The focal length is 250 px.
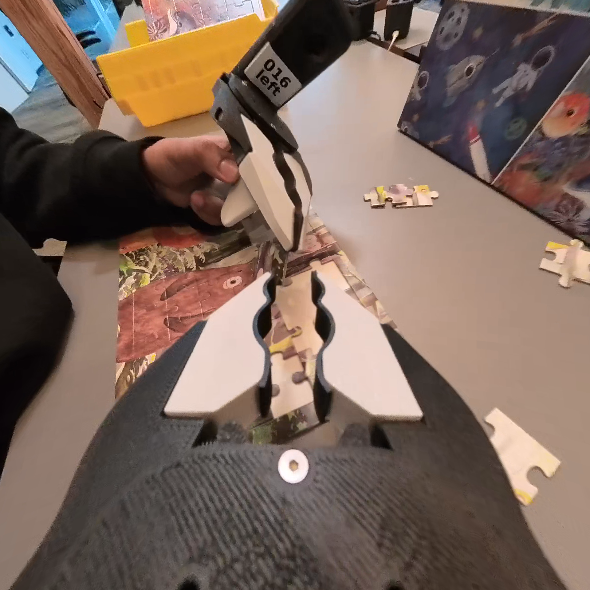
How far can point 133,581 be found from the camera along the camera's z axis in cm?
3.7

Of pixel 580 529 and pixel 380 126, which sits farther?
pixel 380 126

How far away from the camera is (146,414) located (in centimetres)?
6.3

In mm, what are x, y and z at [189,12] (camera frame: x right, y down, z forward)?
(-197, -528, 463)

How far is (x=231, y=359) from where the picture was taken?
7.8 centimetres

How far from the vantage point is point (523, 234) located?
0.688 ft

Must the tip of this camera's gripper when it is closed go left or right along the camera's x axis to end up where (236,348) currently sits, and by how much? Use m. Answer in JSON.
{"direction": "left", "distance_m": 0.020}

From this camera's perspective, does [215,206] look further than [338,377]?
Yes

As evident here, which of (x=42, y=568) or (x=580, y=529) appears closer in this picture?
(x=42, y=568)

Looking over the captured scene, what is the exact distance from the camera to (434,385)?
2.78 inches

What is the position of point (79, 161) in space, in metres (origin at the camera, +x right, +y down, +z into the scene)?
(-0.207, -0.129, 0.238)

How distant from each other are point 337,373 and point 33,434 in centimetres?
24.8

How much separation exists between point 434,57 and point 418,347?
1.005ft

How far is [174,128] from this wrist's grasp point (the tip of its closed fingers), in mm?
451

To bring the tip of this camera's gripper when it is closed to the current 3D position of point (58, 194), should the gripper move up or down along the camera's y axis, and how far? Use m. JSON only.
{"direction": "up", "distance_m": 0.089}

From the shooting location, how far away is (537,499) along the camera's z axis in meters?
0.125

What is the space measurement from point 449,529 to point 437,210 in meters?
0.258

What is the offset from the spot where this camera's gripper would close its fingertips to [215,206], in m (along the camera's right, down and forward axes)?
(-0.070, -0.064, 0.065)

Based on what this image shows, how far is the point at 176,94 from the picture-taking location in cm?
41.8

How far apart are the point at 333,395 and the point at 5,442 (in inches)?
10.45

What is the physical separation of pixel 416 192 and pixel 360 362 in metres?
0.242

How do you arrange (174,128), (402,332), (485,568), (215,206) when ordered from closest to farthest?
(485,568)
(402,332)
(215,206)
(174,128)

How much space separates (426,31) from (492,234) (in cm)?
55.5

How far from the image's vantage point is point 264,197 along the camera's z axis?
0.152 meters

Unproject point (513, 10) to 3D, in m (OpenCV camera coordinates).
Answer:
(0.177, -0.229, 0.200)

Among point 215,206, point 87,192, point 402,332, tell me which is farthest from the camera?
point 87,192

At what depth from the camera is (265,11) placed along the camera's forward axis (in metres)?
0.460
